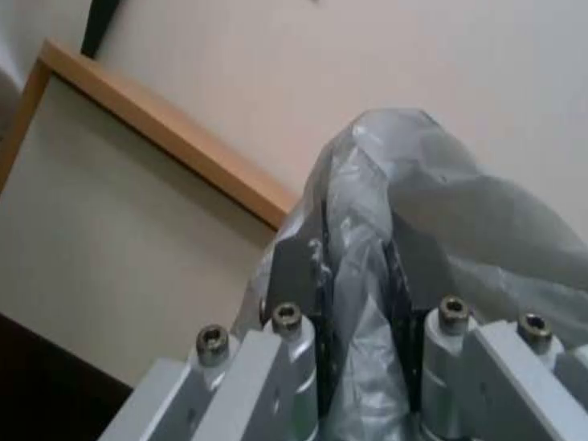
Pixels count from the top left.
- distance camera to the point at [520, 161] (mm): 648
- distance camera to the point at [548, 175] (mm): 645
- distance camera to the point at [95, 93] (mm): 310
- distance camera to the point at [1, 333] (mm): 434
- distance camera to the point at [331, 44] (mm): 639
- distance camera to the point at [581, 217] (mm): 650
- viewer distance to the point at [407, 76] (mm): 648
